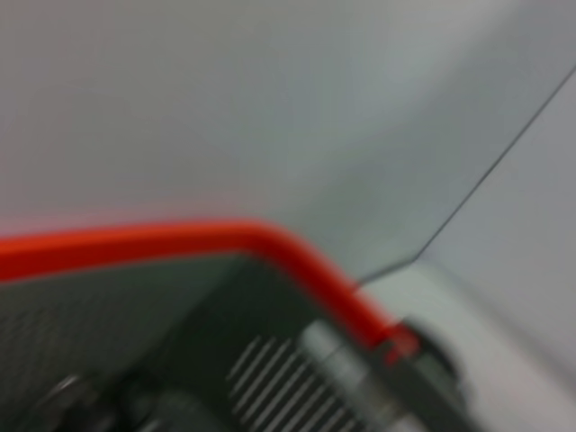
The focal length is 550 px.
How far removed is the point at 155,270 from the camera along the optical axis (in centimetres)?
33.4

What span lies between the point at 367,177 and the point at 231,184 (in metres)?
0.174

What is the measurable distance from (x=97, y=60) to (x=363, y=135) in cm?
24.1

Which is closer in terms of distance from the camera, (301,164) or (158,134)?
(158,134)

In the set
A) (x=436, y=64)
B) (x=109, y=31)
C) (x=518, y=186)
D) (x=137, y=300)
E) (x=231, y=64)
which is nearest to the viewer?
(x=109, y=31)

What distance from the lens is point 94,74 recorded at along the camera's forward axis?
23.6 centimetres

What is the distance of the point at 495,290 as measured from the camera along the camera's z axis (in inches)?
31.59

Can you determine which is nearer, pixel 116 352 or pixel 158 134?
pixel 158 134

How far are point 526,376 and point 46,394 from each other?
0.552 metres

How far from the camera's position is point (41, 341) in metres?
0.311

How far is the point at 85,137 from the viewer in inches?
10.10

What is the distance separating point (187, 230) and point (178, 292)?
0.057 m

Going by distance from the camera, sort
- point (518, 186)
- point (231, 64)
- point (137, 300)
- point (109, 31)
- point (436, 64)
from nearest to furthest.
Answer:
1. point (109, 31)
2. point (231, 64)
3. point (137, 300)
4. point (436, 64)
5. point (518, 186)

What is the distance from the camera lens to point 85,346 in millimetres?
342

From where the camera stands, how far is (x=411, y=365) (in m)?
0.344

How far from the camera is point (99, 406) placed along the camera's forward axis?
35.3cm

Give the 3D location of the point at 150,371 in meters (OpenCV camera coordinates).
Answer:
(-0.100, 0.115, 0.419)

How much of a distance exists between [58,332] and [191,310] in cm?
10.1

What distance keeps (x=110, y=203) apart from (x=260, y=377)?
0.670 feet

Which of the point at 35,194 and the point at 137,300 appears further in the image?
the point at 137,300

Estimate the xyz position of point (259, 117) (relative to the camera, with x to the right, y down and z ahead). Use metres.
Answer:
(-0.014, -0.061, 0.328)

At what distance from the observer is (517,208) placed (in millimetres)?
795

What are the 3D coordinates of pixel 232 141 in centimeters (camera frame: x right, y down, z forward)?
(-3.0, -4.6, 32.6)
